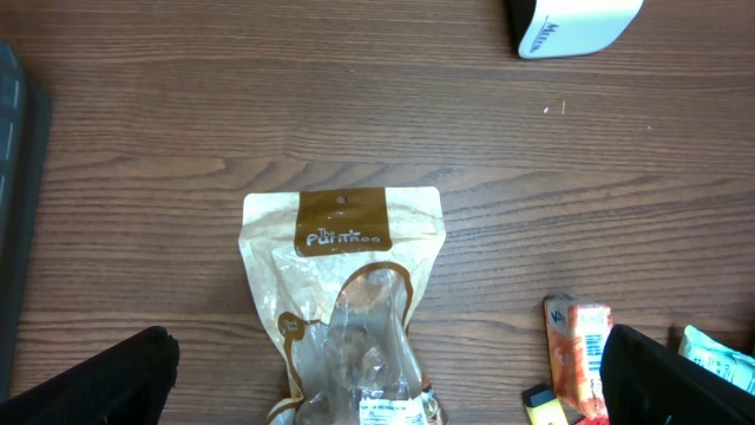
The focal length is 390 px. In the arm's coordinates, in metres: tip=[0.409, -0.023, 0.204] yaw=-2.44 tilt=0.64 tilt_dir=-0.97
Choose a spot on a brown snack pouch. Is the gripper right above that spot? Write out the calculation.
Brown snack pouch: pixel (339, 247)
Going straight down, the gripper lands at: (356, 305)
Gap right in the picture: about -0.014 m
Gap up in the picture: about 0.041 m
Picture right, in the arm's axes = (cos(yaw), sin(yaw)) = (cos(-2.44), sin(-2.44)) = (-0.764, -0.645)
Picture up, in the arm's axes = (-sin(yaw), cos(yaw)) = (0.645, -0.764)
Move = gap right * picture right + gap up * picture up = -0.014 * (-0.764, -0.645) + 0.041 * (0.645, -0.764) = (0.037, -0.022) m
Goal = tip + move = (0.409, -0.023) + (0.037, -0.022) = (0.446, -0.045) m
Length of the move = sqrt(0.037^2 + (-0.022)^2) = 0.043 m
Lined up (within 0.02 m)? 0.043 >= 0.02, so no
